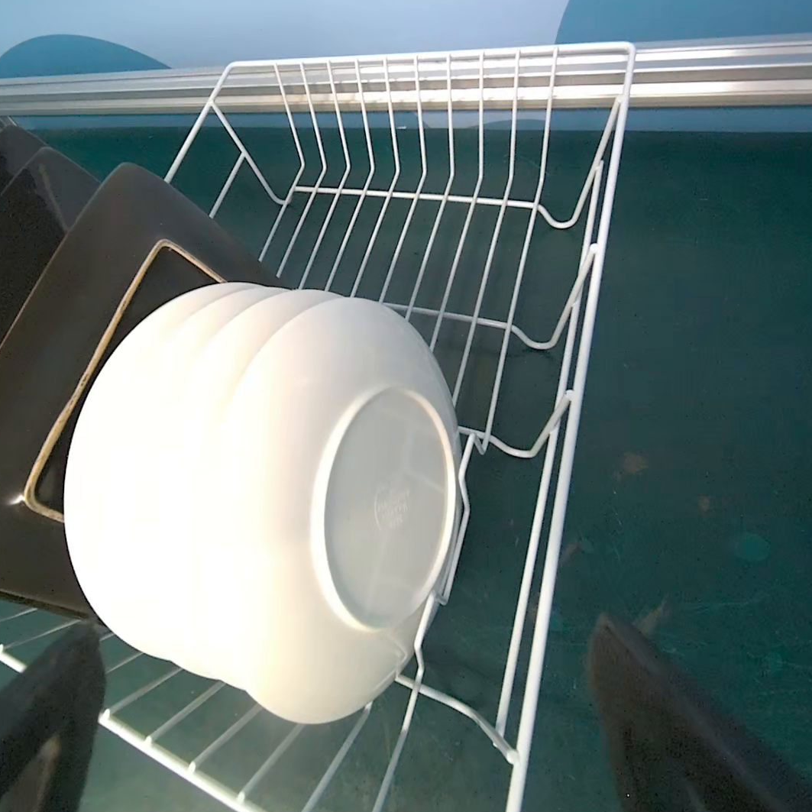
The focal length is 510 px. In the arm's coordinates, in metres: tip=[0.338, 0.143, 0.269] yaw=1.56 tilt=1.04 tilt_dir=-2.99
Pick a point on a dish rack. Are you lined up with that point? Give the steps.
Dish rack: at (399, 193)
Where the gripper would land if lowered vertically: (447, 672)
Error right in the image: about 0.002 m
Error up in the image: about 0.362 m
Image right, in the arm's axes = (cos(yaw), sin(yaw)) = (cos(1.56), sin(1.56)) = (0.011, 1.000)
Image up, in the arm's axes = (-sin(yaw), cos(yaw)) = (-1.000, 0.011)
Move = error right * image right + error up * image up = 0.002 * (0.011, 1.000) + 0.362 * (-1.000, 0.011) = (-0.362, 0.006) m
Goal = tip + move = (0.338, 0.143) + (-0.362, 0.006) = (-0.024, 0.149) m
Distance to move = sqrt((-0.362)^2 + 0.006^2) = 0.362 m
Lined up (within 0.02 m)? 0.362 >= 0.02, so no
